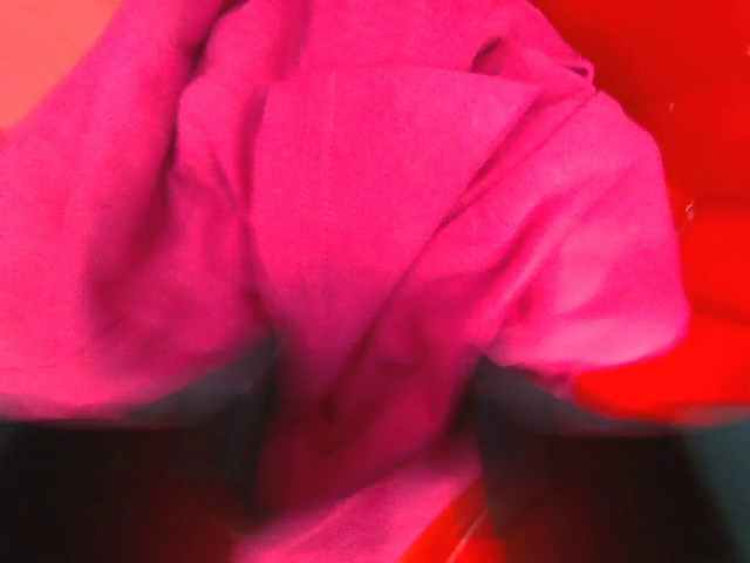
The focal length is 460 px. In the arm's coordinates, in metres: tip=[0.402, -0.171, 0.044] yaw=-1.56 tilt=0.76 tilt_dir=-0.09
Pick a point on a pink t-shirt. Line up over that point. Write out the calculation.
Pink t-shirt: pixel (387, 176)
Spot straight below the gripper: (368, 336)
Gap right in the picture ~ -0.001 m
Gap up in the picture ~ 0.046 m
Picture right, in the arm's axes = (cos(yaw), sin(yaw)) = (cos(-1.56), sin(-1.56)) = (0.011, -1.000)
Picture up, in the arm's axes = (-sin(yaw), cos(yaw)) = (1.000, 0.011)
Move = gap right * picture right + gap up * picture up = -0.001 * (0.011, -1.000) + 0.046 * (1.000, 0.011) = (0.046, 0.002) m
Goal = tip + move = (0.402, -0.171) + (0.046, 0.002) = (0.448, -0.169) m
Distance to move = sqrt(0.046**2 + 0.002**2) = 0.046 m
Lined up to begin with (within 0.02 m)? 0.046 >= 0.02, so no
